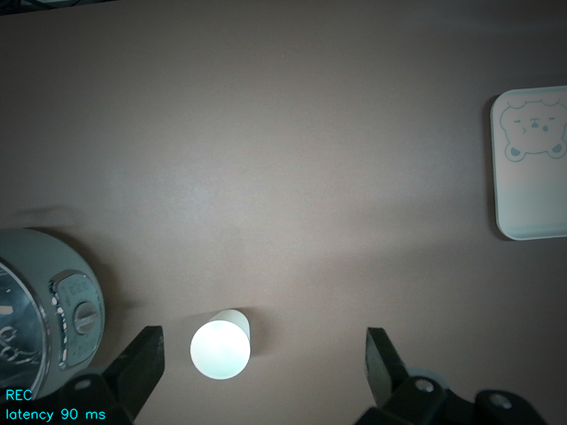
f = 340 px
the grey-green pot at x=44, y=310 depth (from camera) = 0.39 m
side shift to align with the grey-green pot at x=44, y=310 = left 0.26 m
